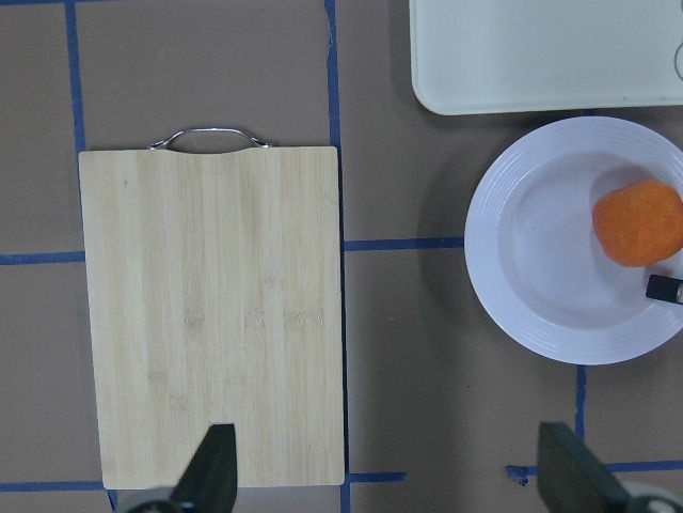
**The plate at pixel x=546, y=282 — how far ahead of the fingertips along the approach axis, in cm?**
31.6 cm

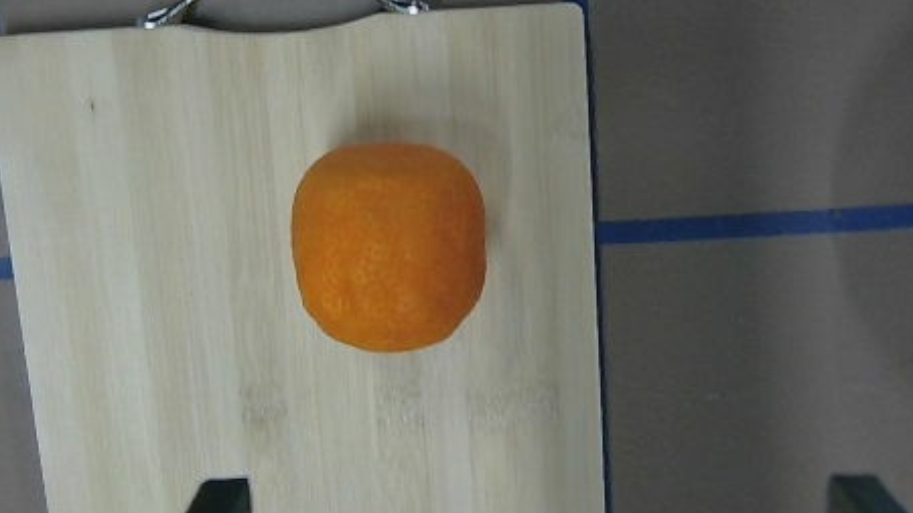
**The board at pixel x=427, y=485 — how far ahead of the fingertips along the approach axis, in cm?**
22.8 cm

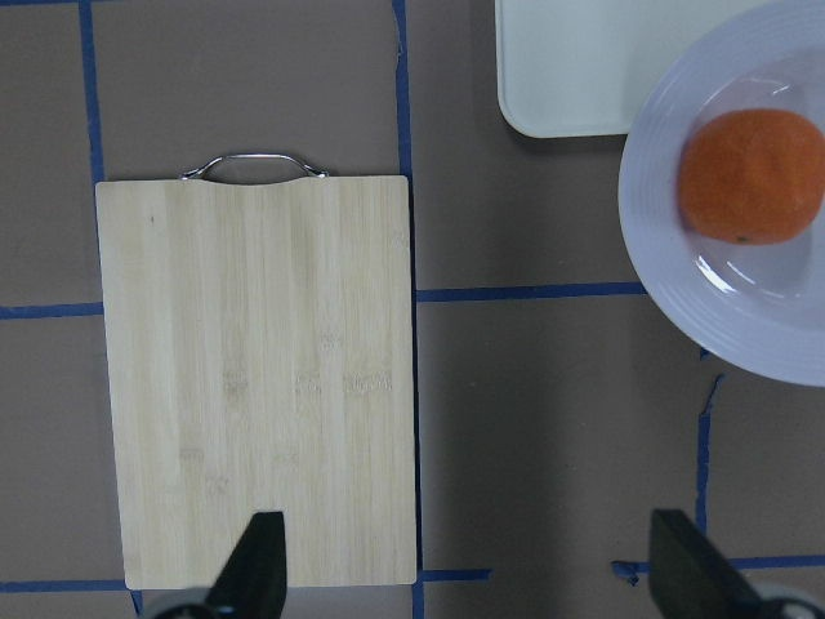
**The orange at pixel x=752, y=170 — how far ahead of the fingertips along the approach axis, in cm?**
22.0 cm

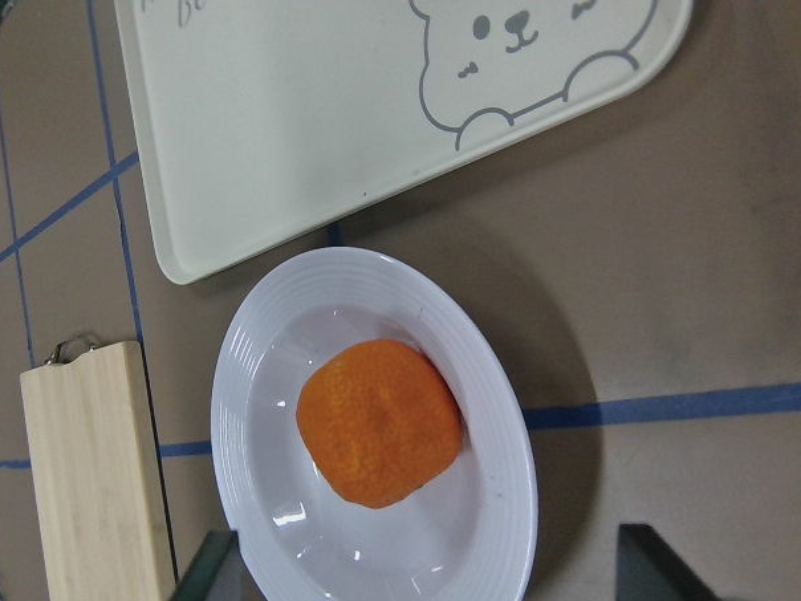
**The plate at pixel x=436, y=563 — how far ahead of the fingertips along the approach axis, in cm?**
13.5 cm

